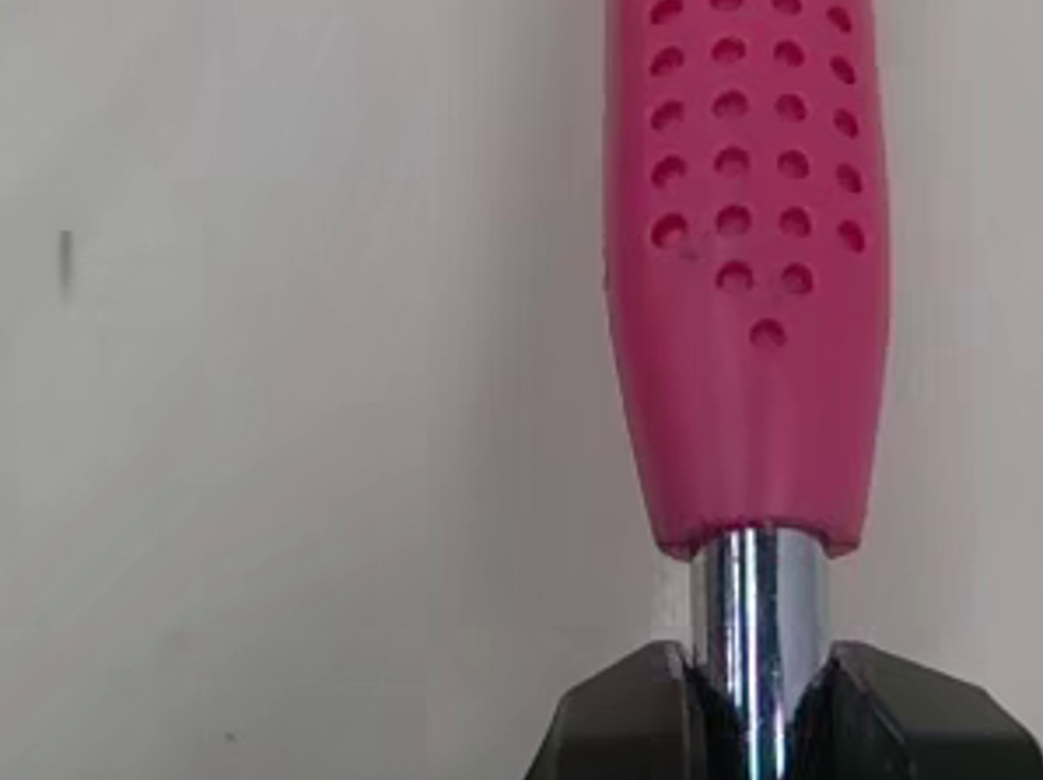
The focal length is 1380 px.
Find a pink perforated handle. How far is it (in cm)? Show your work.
Pixel: (747, 257)
Opposite edges: (610, 143), (880, 143)
Span in pixels = 880 − 610 = 270 px
Real span ≈ 2.0 cm
Distance from the camera = focal length × real span / span in pixels = 1380 × 2.0 / 270 = 10.2 cm
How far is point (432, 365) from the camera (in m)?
0.145
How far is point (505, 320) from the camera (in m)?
0.147
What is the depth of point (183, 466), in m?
0.140
